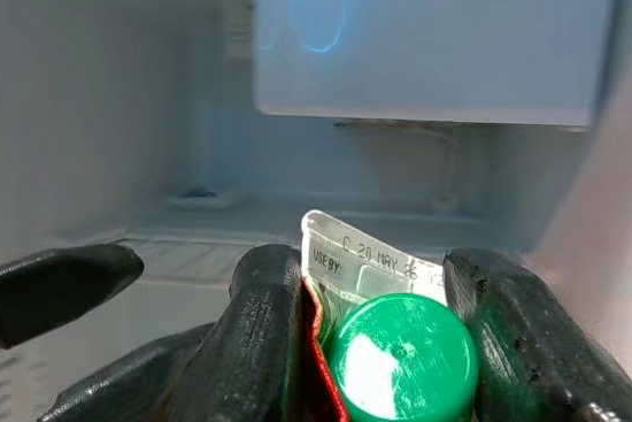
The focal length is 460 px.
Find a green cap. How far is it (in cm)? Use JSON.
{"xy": [402, 352], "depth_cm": 7.5}
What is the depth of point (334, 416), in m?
0.07
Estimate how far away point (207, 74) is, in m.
0.46
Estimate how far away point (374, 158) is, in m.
0.45
